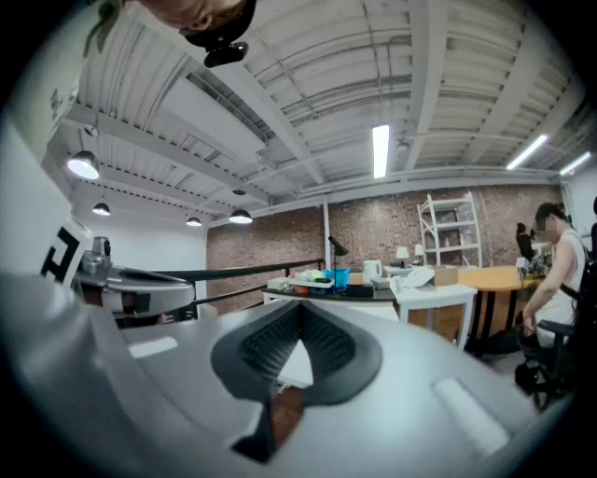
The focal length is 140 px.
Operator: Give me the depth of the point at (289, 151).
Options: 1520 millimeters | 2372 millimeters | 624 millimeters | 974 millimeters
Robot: 2372 millimeters
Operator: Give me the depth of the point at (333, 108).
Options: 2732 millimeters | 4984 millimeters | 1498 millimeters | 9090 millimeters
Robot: 1498 millimeters
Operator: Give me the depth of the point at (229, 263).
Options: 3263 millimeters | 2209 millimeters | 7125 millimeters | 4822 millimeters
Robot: 4822 millimeters
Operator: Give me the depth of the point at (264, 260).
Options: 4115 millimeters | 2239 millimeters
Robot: 4115 millimeters
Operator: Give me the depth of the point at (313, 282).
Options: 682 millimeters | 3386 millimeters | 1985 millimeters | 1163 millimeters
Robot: 1163 millimeters
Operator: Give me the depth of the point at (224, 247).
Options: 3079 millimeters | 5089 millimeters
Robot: 5089 millimeters
